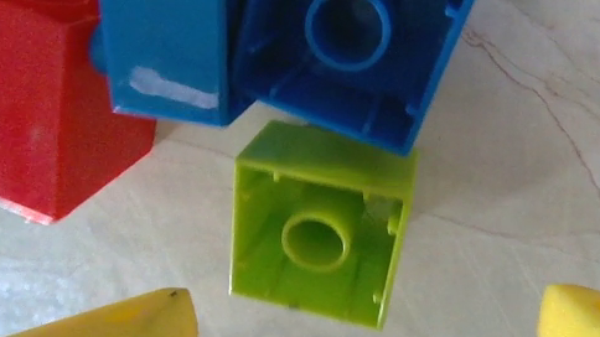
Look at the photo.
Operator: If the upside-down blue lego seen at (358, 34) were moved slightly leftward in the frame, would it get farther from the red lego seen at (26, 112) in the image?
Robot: no
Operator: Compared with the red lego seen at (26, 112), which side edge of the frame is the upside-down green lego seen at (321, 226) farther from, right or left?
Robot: left
